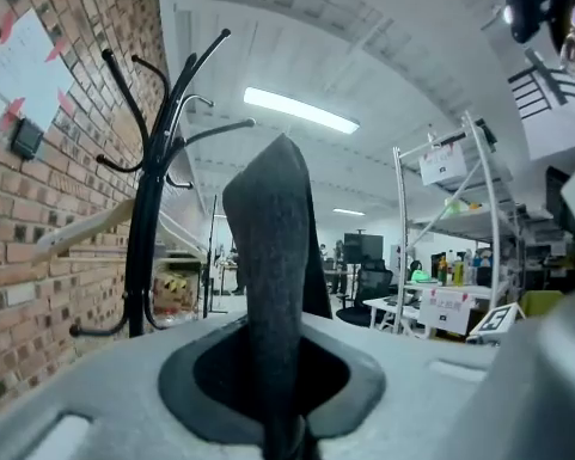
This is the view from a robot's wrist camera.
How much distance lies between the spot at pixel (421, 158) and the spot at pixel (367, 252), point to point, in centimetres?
I get 335.9cm.

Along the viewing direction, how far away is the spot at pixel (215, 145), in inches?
Looks like 107.4in.

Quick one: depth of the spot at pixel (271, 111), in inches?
That's 79.7in.

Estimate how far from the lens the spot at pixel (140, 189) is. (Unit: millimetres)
That's 274mm.

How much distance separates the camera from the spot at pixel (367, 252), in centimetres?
The spot at pixel (367, 252) sits about 412.1cm away.

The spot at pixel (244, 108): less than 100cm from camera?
No.

